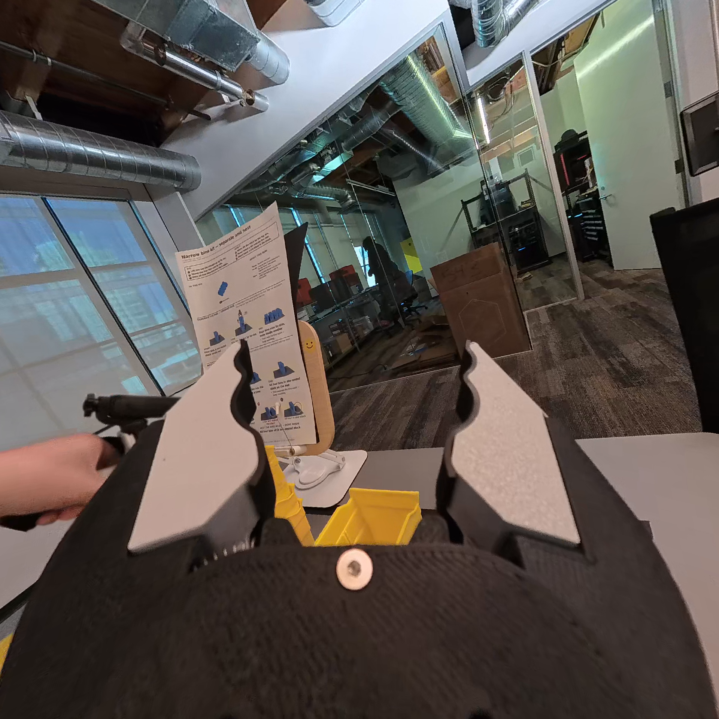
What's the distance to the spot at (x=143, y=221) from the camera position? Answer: 127.7 in.
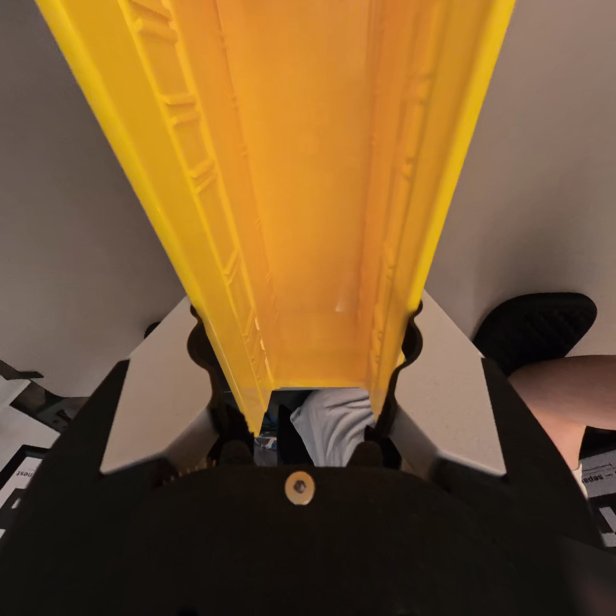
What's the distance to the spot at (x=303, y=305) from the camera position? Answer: 10.5 in.
